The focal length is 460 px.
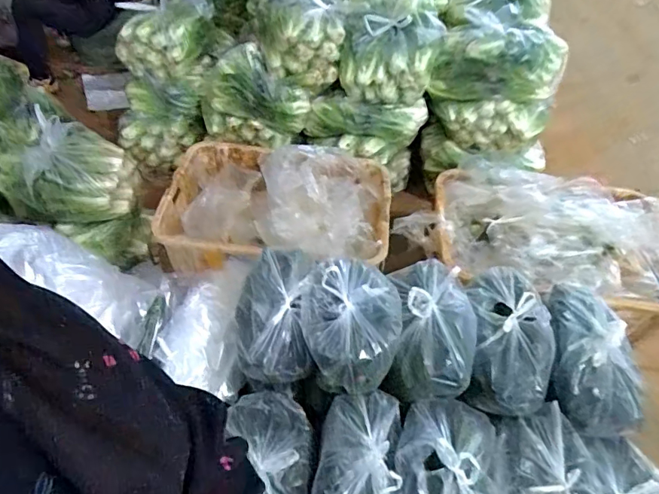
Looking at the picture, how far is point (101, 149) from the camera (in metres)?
1.315

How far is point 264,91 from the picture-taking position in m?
1.670

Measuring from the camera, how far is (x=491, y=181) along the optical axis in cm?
147.6

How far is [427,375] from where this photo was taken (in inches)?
38.11

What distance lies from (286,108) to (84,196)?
0.803 metres

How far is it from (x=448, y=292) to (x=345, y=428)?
1.251ft

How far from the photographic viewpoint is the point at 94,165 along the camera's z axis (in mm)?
1279

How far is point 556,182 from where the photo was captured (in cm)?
152.8

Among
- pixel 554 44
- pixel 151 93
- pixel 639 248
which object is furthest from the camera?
pixel 151 93

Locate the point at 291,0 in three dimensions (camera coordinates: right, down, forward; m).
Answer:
(-0.139, -0.875, 1.615)

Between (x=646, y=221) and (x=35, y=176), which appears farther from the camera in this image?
(x=646, y=221)

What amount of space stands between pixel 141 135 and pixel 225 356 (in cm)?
109.6

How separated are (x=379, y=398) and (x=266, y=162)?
84.3 cm

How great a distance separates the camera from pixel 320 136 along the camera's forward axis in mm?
1796

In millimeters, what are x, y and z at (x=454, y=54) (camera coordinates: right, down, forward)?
(434, -675, 1645)

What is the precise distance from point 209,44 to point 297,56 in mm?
532

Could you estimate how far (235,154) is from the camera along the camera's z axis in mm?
1555

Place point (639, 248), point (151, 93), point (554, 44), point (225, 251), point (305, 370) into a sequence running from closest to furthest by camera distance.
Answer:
point (305, 370)
point (225, 251)
point (639, 248)
point (554, 44)
point (151, 93)

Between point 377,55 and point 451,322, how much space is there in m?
1.011

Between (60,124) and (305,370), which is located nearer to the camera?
(305,370)

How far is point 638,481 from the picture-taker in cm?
93.7

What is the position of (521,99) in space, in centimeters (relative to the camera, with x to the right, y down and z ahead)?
(67.5, -52.2, 168.2)
